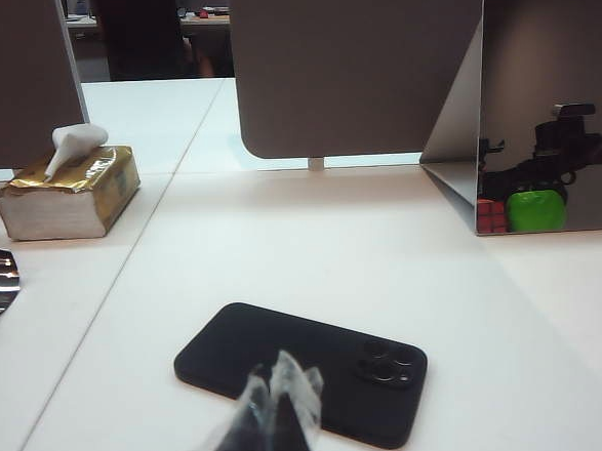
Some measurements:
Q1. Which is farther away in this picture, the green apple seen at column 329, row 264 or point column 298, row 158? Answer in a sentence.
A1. I don't see a green apple.

Q2. is there a black phone here
A2. Yes.

Q3. Can you see whether point column 230, row 292 or point column 309, row 16 is farther from the camera? Answer in a sentence.
A3. That's point column 309, row 16.

Q4. what is distance between point column 3, row 289 and point column 236, row 248
[centimetres] Tell me briefly.
A4. Best guess: 20.2 cm.

